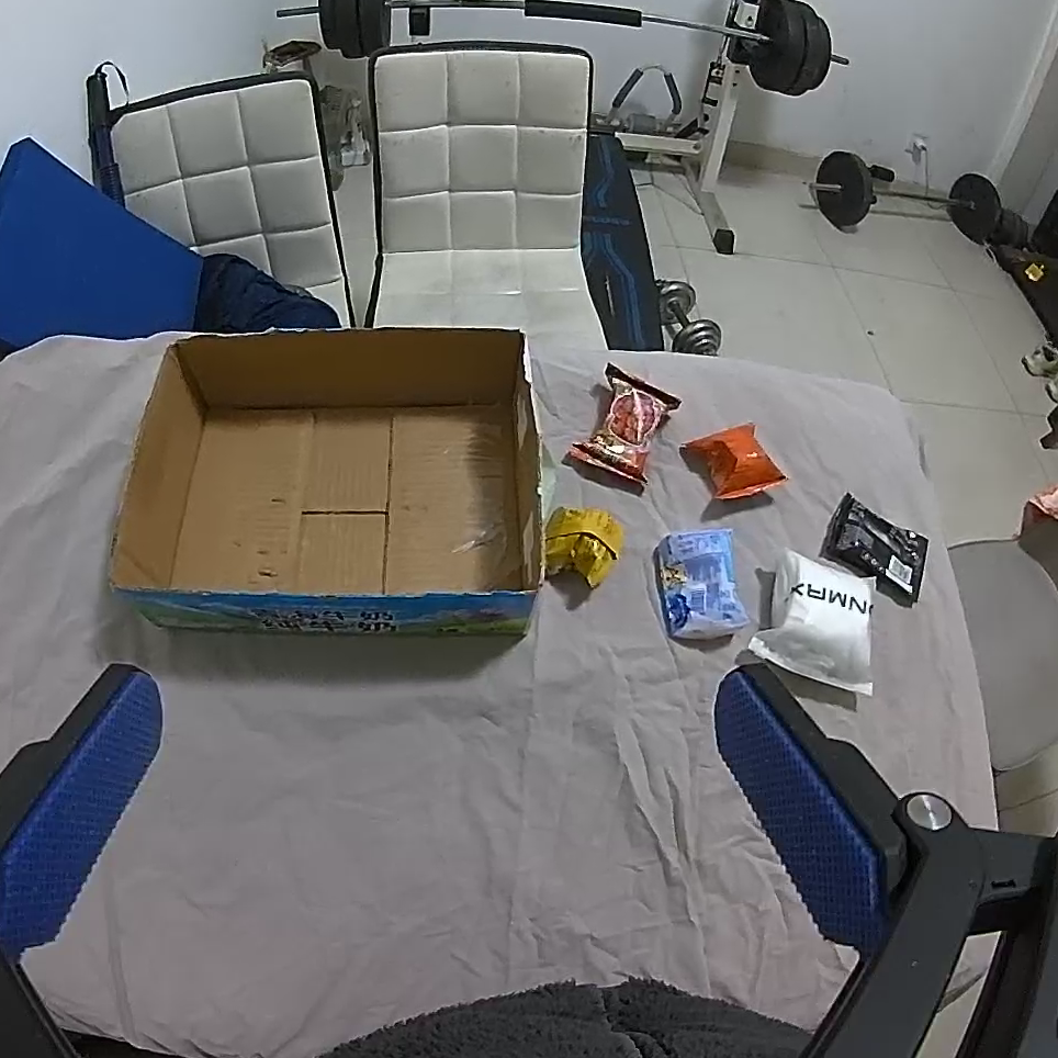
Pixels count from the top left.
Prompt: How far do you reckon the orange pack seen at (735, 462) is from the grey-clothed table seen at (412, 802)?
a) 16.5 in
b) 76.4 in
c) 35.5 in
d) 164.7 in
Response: a

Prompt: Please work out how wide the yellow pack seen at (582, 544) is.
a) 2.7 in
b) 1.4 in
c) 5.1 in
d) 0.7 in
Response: a

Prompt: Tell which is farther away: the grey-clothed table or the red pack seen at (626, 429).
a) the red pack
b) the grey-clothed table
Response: a

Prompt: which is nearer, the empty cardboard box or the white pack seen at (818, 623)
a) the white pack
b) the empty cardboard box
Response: a

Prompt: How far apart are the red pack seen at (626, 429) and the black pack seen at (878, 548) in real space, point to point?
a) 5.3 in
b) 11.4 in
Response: b

